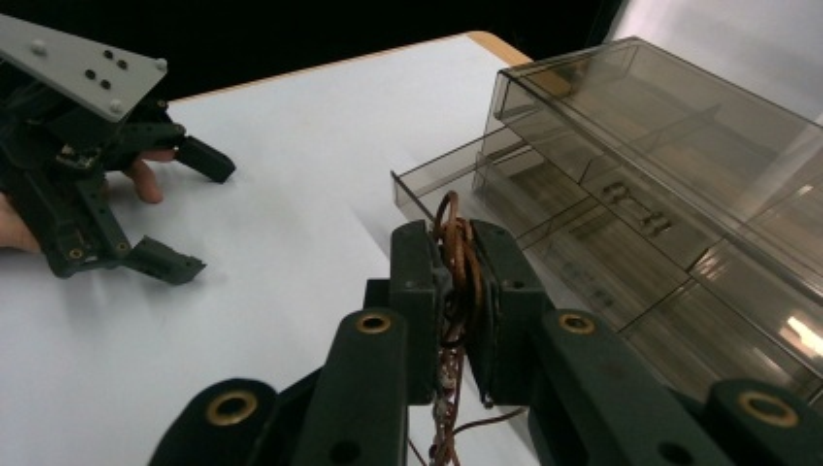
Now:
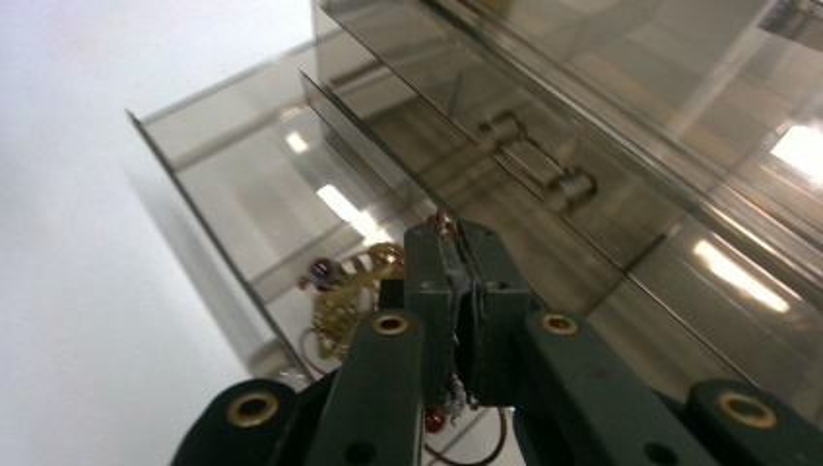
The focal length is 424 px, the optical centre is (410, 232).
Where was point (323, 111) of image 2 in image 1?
[486, 172]
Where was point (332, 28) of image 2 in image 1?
[499, 126]
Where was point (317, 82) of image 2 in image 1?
[484, 156]
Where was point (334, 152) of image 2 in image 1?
[480, 201]
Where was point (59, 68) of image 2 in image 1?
[300, 140]
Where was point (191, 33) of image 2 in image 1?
[376, 118]
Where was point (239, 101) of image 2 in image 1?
[414, 165]
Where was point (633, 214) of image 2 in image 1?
[690, 237]
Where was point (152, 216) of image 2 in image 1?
[371, 234]
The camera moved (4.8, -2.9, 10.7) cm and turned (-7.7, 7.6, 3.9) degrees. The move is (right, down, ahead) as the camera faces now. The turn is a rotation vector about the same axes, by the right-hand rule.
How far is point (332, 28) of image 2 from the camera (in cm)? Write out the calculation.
In image 1: (499, 126)
Lens distortion: small
Without the rotation = (499, 126) rotated by (7.7, -7.6, -3.9) degrees = (435, 61)
Disparity in x = 435 - 332 = 103 px
Pixels from centre = 435 - 410 = 25 px
Depth = (focal length * move right - pixels from centre * move ahead) / disparity = (424 * 4.8 - 25 * 10.7) / 103 = (2035.2 - 267.5) / 103 = 1767.7 / 103 = 17.2 cm
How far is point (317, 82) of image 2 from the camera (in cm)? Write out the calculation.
In image 1: (484, 156)
Lens distortion: small
Without the rotation = (484, 156) rotated by (7.7, -7.6, -3.9) degrees = (421, 94)
Disparity in x = 421 - 317 = 104 px
Pixels from centre = 421 - 410 = 11 px
Depth = (focal length * move right - pixels from centre * move ahead) / disparity = (424 * 4.8 - 11 * 10.7) / 104 = (2035.2 - 117.7) / 104 = 1917.5 / 104 = 18.4 cm
